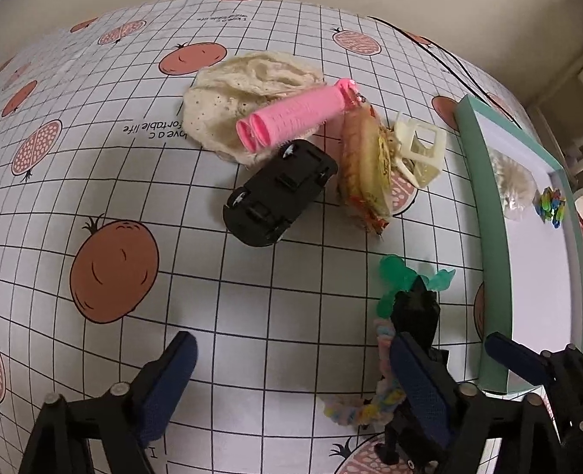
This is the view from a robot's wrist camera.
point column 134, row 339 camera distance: 4.9 inches
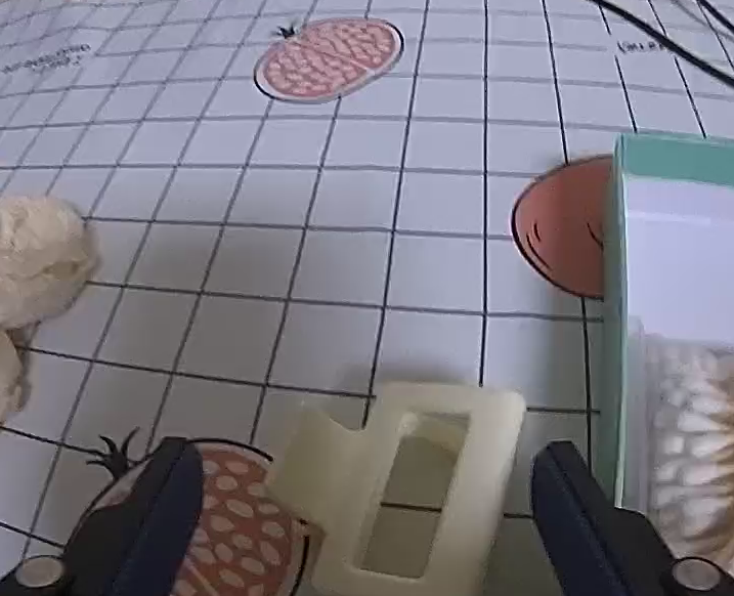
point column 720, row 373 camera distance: 5.2 inches
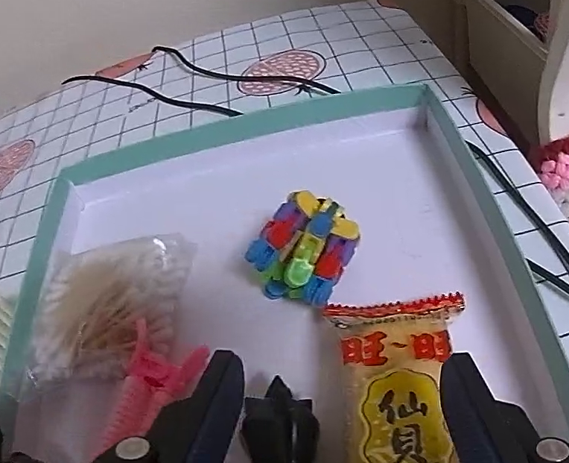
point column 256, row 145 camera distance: 10.4 inches
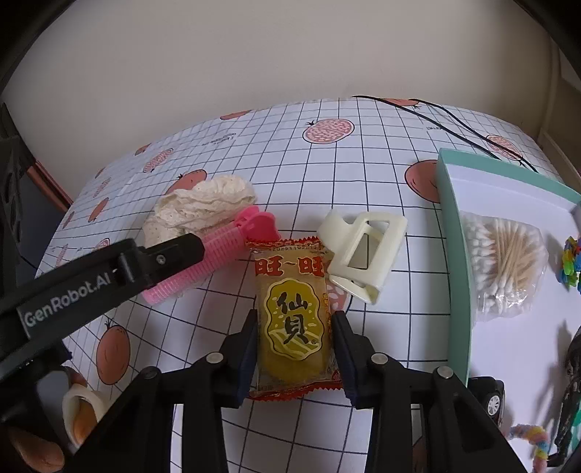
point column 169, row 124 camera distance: 17.8 inches
